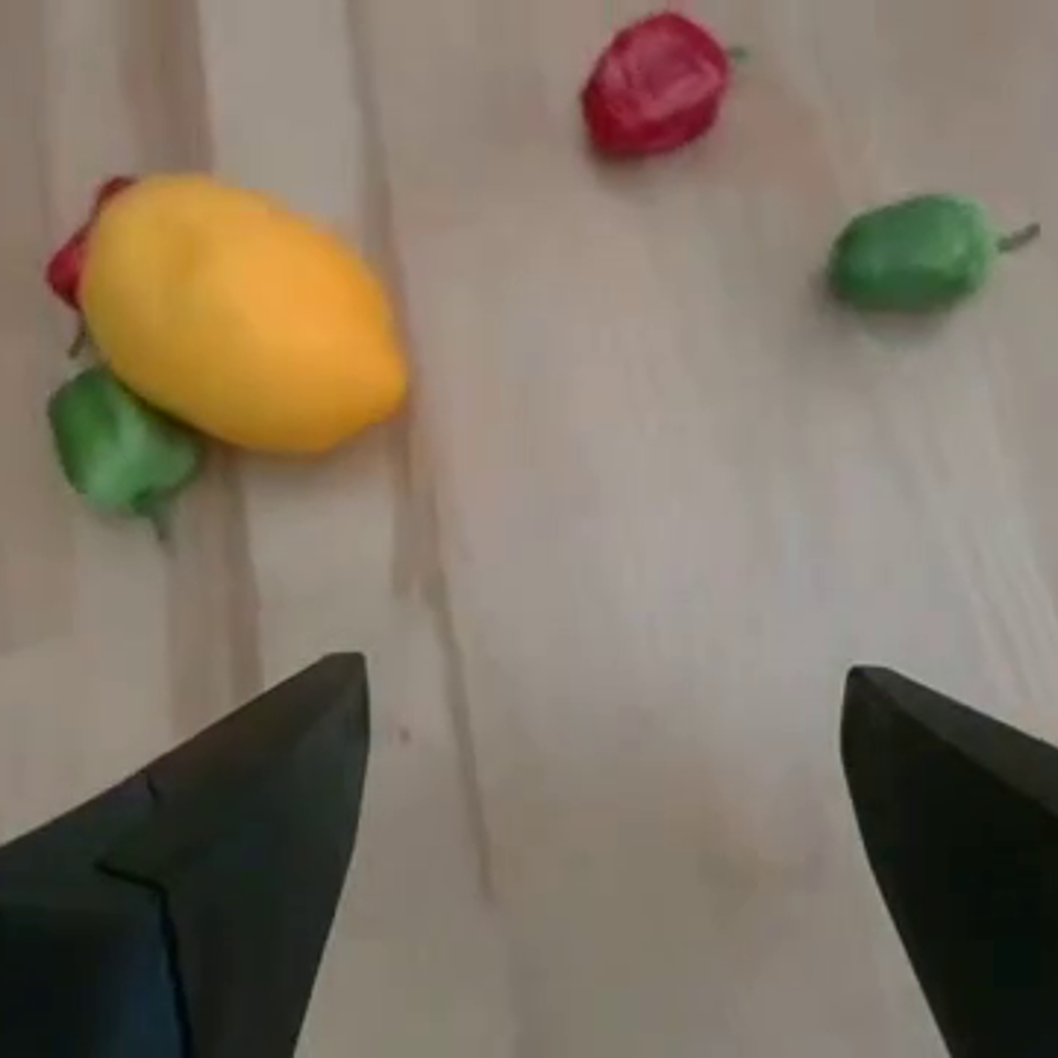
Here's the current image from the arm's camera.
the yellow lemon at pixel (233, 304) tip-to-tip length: 75 mm.
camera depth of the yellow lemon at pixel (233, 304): 196 mm.
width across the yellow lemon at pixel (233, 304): 51 mm.
